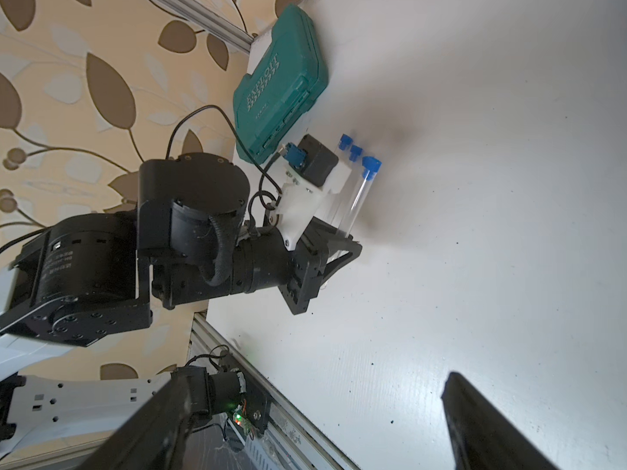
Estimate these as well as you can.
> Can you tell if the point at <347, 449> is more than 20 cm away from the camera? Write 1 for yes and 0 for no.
1
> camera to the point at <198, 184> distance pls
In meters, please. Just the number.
0.211
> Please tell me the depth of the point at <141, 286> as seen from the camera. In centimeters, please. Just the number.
21.8
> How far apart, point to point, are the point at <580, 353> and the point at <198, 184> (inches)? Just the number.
12.2
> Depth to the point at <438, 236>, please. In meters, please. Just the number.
0.319
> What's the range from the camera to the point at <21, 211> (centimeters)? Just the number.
58.0
